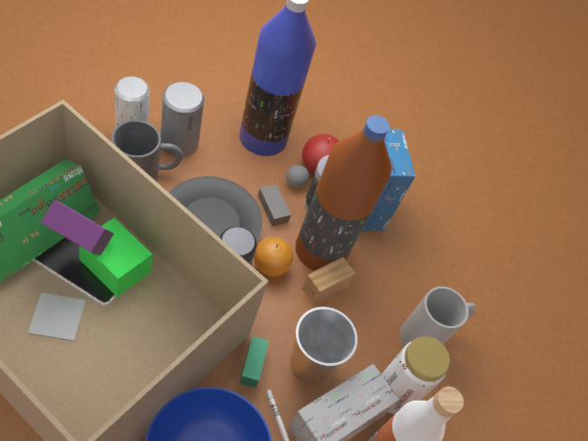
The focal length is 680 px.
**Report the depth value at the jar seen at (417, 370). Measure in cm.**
~86.4 centimeters

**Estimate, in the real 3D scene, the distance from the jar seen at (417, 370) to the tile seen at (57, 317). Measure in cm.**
~50.4 centimeters

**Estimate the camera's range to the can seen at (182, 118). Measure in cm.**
~107.0 centimeters

